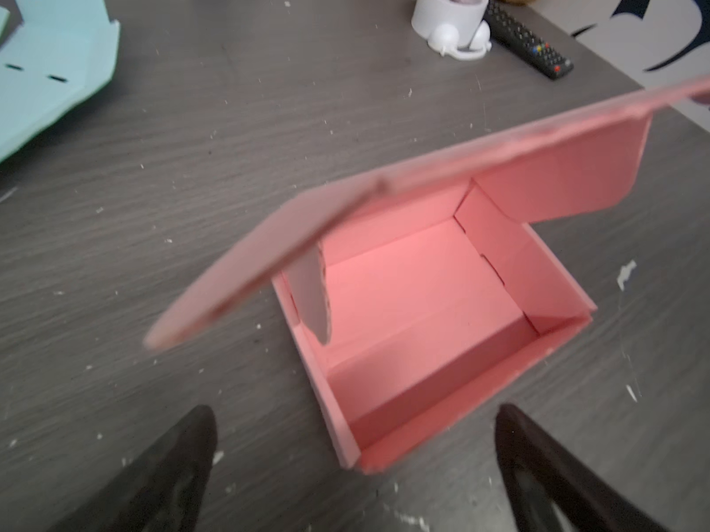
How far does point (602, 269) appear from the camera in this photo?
0.783 ft

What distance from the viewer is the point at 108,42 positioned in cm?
22.6

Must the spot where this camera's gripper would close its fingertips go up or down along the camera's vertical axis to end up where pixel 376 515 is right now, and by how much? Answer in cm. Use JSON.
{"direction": "down", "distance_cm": 6.2}

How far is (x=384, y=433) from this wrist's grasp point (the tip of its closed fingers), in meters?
0.073

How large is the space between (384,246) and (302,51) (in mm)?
254

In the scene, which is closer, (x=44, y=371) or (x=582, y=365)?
(x=44, y=371)

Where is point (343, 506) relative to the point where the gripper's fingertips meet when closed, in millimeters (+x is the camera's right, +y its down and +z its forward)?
(-3, 58, 46)

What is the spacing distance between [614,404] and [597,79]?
1.365 ft

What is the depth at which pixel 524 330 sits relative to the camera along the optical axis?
20.1 centimetres

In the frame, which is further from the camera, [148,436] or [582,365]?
[582,365]

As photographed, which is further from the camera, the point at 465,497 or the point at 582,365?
the point at 582,365

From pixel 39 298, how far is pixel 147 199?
3.13 inches

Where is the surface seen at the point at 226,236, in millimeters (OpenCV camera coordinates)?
(-88, -19, 200)

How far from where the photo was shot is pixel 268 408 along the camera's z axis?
0.513 ft

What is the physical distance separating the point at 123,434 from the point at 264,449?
67 millimetres

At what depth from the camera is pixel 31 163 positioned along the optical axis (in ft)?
0.666

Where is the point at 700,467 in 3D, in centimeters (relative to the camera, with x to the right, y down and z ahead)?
(19.8, 10.8, 17.8)

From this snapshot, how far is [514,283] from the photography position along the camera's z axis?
20.6cm

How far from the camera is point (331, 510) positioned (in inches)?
5.57

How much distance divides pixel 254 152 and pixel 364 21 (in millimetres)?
276

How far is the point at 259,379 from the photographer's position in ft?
0.532

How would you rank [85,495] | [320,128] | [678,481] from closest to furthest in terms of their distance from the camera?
[85,495] → [678,481] → [320,128]

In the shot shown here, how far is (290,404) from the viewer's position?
0.159m

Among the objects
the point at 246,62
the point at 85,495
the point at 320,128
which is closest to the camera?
the point at 85,495

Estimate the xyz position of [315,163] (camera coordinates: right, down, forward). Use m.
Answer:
(-0.033, -0.081, 0.245)

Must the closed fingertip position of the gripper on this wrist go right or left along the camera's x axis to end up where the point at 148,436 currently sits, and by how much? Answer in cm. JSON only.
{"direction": "left", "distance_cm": 9.7}

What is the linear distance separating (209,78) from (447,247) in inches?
10.52
